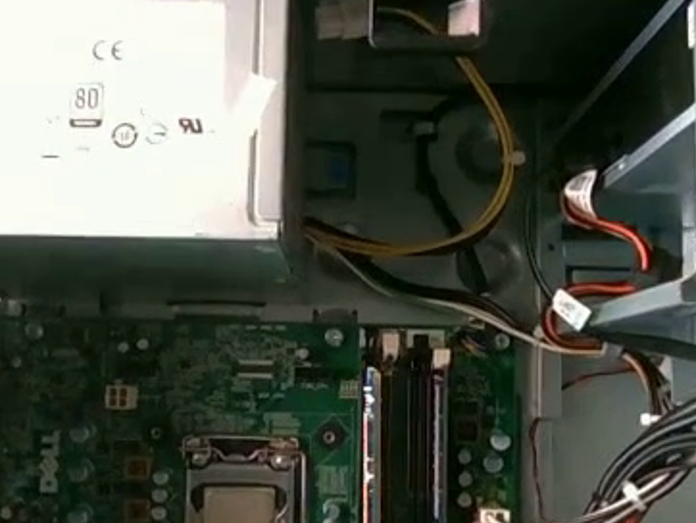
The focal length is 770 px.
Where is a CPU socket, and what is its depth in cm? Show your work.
Pixel: (243, 481)
Opposite edges: (187, 522), (295, 522)
Size in the image = 295 - 187 = 108 px
Real size: about 4.6 cm
Depth = focal length * real size / size in the image = 770 * 4.6 / 108 = 32.8 cm
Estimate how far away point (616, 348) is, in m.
0.300
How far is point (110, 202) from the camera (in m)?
0.194
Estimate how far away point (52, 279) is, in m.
0.282
